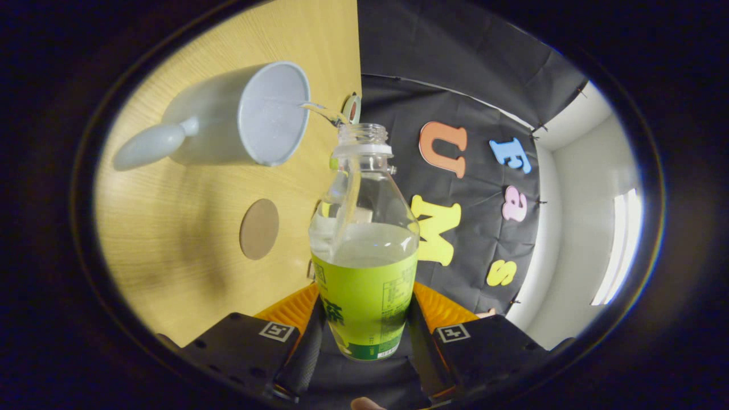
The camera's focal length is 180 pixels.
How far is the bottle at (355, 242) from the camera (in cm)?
9.5
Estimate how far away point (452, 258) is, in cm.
85.6
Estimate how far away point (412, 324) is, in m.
0.095
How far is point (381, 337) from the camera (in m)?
0.095
